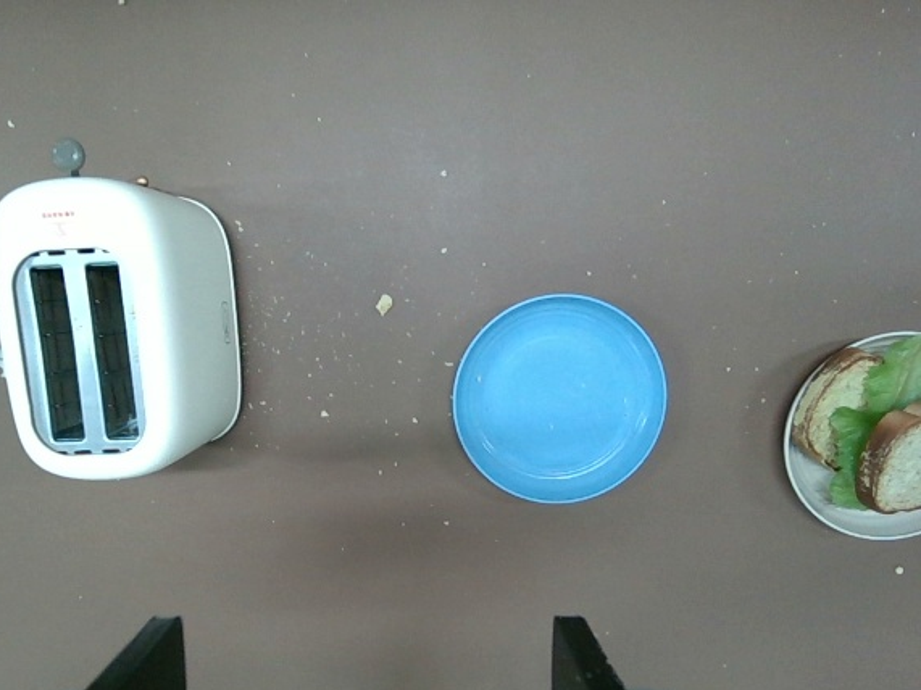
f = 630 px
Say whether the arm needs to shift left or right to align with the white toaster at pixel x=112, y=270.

Left

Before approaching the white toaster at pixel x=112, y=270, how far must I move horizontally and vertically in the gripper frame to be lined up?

Left 21.7 cm, up 12.9 cm

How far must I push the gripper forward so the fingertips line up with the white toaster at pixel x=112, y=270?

31.9 cm

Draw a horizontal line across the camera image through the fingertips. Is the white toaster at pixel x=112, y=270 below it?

No

